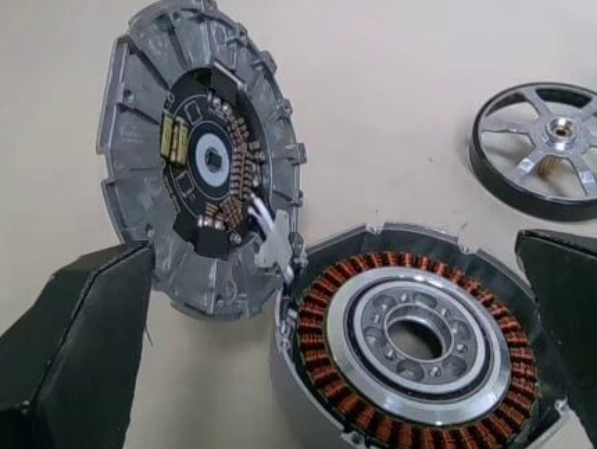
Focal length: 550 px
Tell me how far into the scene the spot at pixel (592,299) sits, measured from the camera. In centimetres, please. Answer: 8.4
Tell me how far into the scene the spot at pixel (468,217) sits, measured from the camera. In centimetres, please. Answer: 22.9
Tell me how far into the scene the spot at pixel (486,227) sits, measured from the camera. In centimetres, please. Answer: 22.6
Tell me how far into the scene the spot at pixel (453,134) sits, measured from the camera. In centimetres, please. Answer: 27.3
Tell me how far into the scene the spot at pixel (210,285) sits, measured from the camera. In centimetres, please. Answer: 12.6
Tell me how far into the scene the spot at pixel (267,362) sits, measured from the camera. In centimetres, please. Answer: 16.8
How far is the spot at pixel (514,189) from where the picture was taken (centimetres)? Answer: 22.9
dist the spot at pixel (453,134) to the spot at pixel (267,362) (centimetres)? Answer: 16.0
